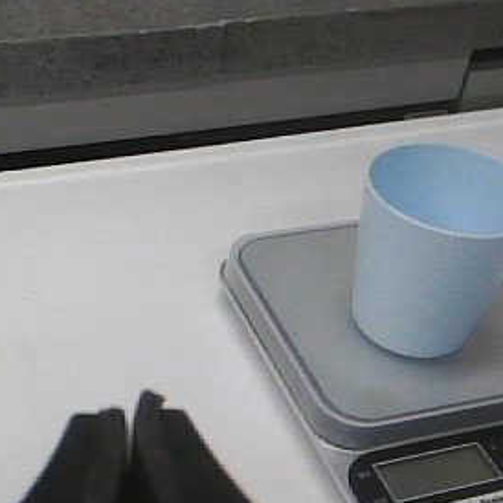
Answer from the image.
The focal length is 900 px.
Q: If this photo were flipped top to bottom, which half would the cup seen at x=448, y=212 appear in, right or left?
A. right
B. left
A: A. right
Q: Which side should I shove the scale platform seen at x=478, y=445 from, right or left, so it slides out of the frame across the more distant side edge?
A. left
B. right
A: B. right
